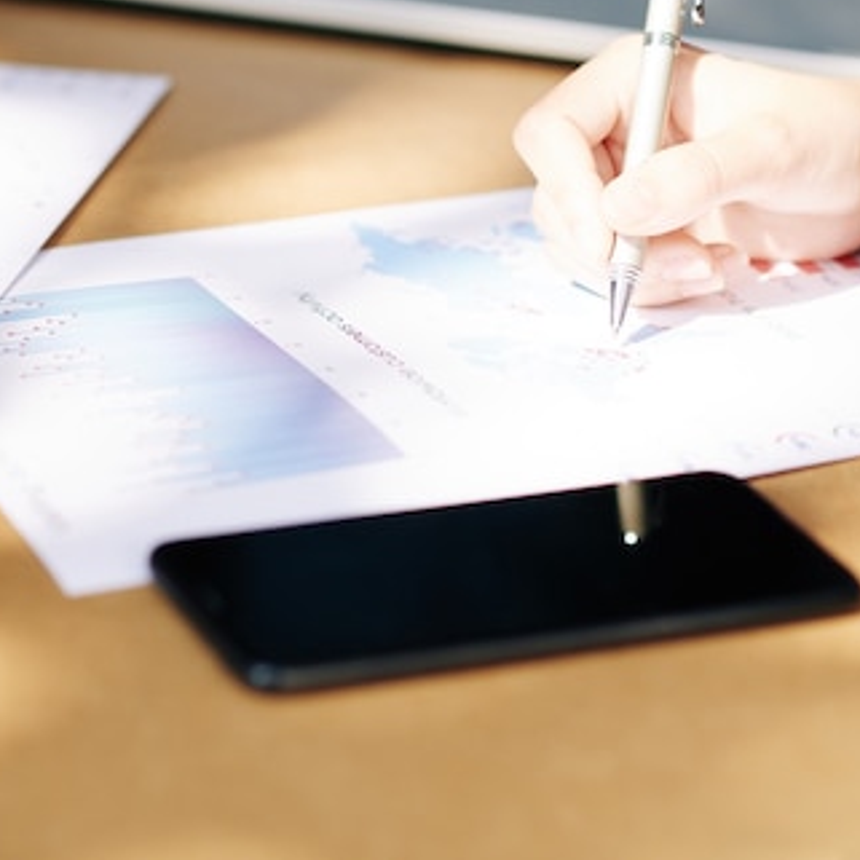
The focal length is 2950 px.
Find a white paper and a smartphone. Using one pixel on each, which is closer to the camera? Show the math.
White paper: at (392, 376), depth ~ 69.4 cm
Smartphone: at (499, 580), depth ~ 61.4 cm
Depths: 61.4 < 69.4
Answer: smartphone
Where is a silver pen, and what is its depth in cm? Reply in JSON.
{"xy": [665, 44], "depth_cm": 71.7}
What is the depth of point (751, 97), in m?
0.762
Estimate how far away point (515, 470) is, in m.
0.654
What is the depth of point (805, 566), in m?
0.623
